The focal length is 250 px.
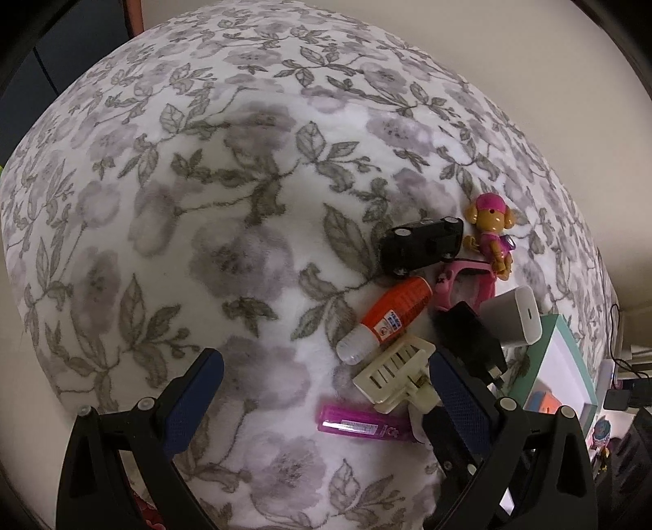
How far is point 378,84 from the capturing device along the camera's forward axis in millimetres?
231

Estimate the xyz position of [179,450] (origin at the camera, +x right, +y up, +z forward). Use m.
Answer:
(-0.050, -0.059, 0.060)

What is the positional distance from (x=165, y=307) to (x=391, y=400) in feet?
0.519

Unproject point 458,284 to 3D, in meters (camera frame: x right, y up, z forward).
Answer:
(0.113, -0.004, 0.192)

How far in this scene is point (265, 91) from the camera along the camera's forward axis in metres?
0.196

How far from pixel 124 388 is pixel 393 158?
297mm

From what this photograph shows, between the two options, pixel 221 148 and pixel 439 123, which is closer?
pixel 221 148

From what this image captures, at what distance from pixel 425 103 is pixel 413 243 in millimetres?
221

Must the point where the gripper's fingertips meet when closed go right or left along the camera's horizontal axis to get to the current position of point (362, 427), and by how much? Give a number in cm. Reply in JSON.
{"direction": "right", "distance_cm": 2.5}

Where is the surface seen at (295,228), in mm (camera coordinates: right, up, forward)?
(-21, 36, 175)

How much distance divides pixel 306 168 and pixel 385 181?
0.067 metres

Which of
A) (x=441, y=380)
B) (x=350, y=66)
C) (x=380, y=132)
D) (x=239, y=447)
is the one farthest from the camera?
(x=350, y=66)

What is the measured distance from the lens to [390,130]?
0.212 m

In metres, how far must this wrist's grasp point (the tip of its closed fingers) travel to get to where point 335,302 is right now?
0.045

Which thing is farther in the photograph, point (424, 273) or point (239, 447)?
point (424, 273)

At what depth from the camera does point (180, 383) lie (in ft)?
0.257

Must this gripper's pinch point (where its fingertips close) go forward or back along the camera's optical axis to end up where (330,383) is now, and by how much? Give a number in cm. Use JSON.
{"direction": "forward", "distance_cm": 2.8}

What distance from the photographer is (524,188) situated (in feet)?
0.805

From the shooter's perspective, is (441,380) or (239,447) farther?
(239,447)

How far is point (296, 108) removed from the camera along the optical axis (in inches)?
7.71

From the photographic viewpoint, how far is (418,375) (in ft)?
0.423

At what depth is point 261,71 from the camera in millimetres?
206

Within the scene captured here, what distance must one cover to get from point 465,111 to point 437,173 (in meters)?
0.165

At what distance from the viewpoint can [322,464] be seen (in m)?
0.145

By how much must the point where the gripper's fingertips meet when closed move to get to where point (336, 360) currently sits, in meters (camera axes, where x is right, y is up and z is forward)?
(0.008, -0.020, 0.032)

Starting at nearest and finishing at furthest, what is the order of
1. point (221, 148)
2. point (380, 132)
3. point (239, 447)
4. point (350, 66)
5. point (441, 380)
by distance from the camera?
point (441, 380) → point (239, 447) → point (221, 148) → point (380, 132) → point (350, 66)

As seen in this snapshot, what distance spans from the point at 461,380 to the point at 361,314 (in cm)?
9.6
